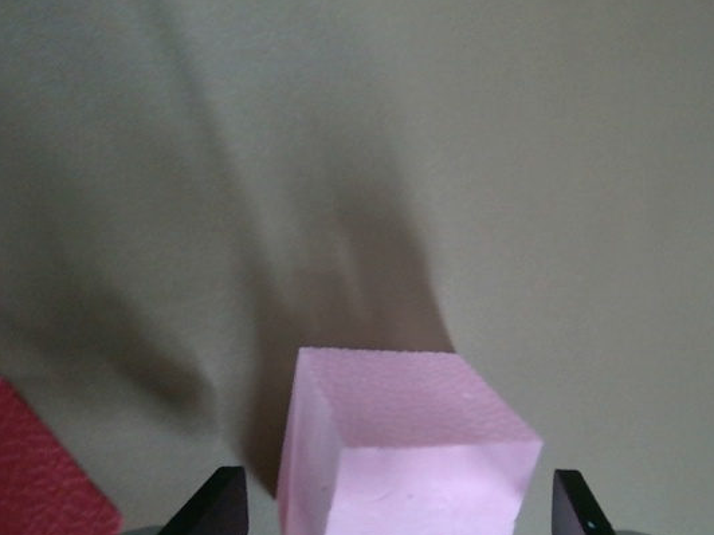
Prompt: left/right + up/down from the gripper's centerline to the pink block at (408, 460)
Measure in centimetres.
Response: right 0.4 / up 2.5

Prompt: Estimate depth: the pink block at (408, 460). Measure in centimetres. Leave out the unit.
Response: 13.0

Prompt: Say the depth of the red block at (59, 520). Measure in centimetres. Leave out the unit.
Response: 13.7

